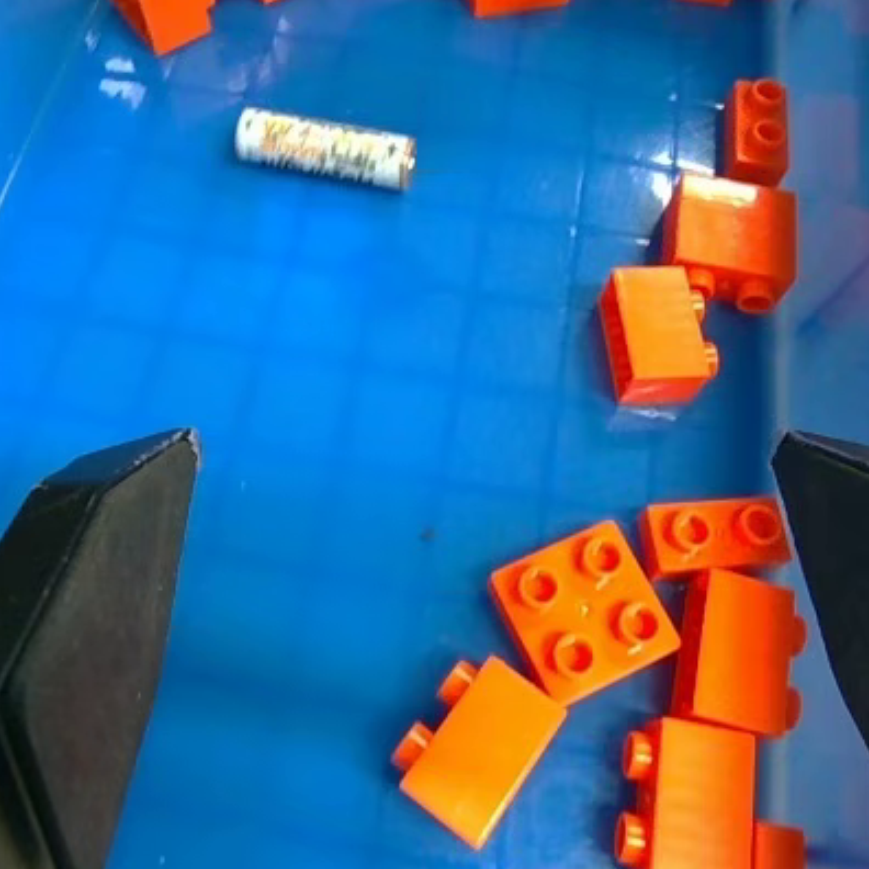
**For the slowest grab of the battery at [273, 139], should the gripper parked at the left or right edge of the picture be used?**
right

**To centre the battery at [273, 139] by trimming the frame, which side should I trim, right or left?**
right

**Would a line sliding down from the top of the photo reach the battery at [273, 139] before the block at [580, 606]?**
yes

